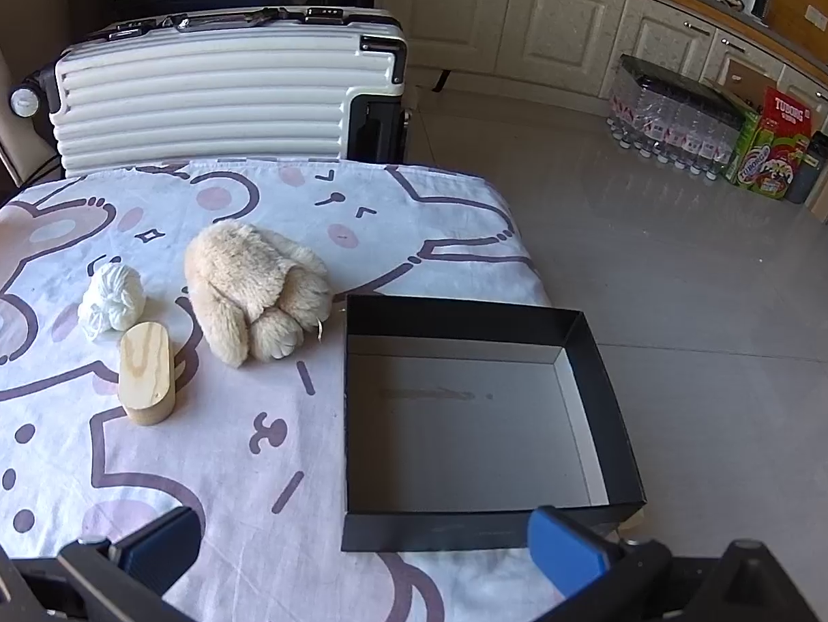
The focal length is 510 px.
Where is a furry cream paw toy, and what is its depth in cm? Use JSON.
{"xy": [260, 289], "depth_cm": 39.8}
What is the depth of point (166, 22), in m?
0.533
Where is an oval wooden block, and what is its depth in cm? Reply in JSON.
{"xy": [147, 382], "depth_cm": 38.1}
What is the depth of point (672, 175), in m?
1.170
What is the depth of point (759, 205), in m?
1.180
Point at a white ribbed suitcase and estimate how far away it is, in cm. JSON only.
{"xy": [229, 95], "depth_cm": 55.6}
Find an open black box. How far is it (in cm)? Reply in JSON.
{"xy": [481, 429], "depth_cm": 40.2}
